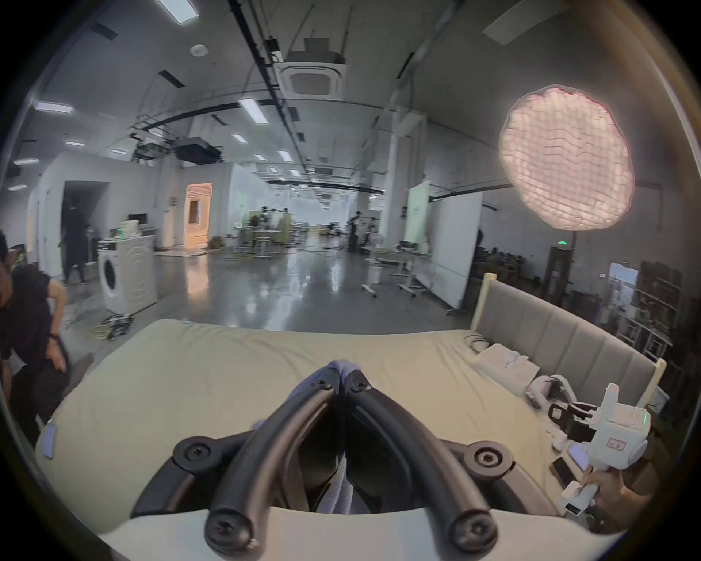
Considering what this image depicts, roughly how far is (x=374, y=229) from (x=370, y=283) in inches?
144.35

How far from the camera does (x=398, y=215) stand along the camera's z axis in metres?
5.715

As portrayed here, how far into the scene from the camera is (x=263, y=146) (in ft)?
19.028

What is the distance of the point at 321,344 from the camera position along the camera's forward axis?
93.5 cm

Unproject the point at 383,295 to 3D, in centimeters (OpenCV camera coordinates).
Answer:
(54.5, 23.4, 337.6)

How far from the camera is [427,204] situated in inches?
147.16

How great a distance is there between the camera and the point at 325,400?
7.6 centimetres

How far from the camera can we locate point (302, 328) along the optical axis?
6.768 ft

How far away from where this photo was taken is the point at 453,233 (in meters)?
3.091

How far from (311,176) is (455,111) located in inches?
203.83

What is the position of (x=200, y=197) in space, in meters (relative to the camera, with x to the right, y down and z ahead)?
(-5.191, -2.914, 5.553)

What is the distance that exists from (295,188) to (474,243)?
603.7 cm

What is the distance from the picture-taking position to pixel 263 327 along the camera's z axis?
1984 millimetres

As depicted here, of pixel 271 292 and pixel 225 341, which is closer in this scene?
pixel 225 341

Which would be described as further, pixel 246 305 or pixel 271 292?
pixel 271 292

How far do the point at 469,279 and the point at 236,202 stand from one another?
268.84 inches

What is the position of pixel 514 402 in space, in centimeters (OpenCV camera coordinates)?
(65.1, 48.2, 55.9)

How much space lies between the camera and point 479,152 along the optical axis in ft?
17.268

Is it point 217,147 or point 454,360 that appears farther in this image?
point 217,147

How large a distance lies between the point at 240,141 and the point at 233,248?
3720 mm

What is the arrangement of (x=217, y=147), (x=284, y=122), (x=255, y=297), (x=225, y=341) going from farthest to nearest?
1. (x=217, y=147)
2. (x=284, y=122)
3. (x=255, y=297)
4. (x=225, y=341)

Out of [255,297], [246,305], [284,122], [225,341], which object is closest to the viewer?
[225,341]

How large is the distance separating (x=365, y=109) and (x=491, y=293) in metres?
6.103
